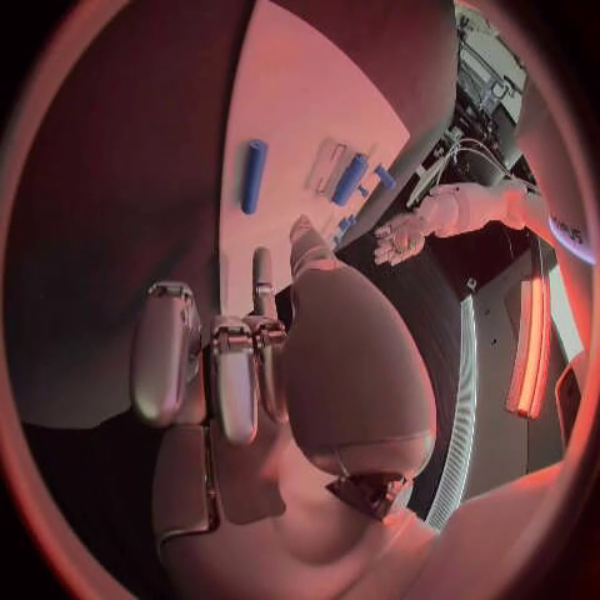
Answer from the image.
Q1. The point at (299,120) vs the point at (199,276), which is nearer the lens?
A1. The point at (299,120).

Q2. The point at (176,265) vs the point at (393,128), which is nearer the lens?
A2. The point at (176,265).

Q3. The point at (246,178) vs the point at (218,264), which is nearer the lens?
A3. The point at (246,178).

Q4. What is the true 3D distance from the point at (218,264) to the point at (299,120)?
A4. 0.144 metres.

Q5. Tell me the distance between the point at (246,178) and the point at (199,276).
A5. 0.105 metres.

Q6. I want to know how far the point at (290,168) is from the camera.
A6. 0.147 metres.

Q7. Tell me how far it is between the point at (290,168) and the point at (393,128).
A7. 0.209 metres.

